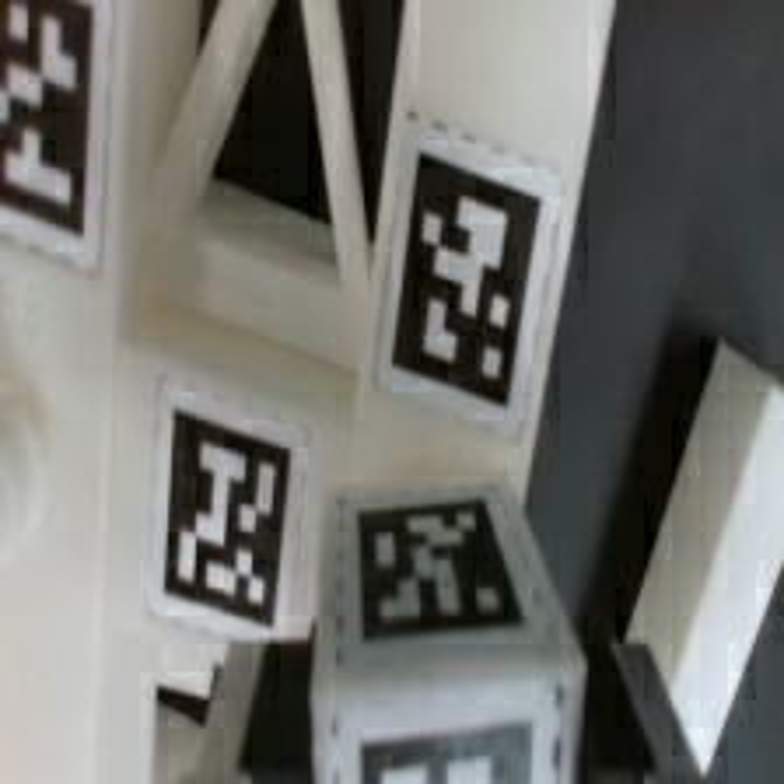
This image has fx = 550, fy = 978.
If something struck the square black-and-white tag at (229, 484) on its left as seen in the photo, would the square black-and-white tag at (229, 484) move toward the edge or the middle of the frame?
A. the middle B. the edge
A. the middle
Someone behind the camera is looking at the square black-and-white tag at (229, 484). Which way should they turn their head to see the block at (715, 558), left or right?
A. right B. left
A. right
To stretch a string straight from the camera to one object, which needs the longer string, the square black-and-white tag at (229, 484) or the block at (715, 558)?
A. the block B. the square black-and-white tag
A. the block
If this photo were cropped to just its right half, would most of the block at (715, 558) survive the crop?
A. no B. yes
B. yes
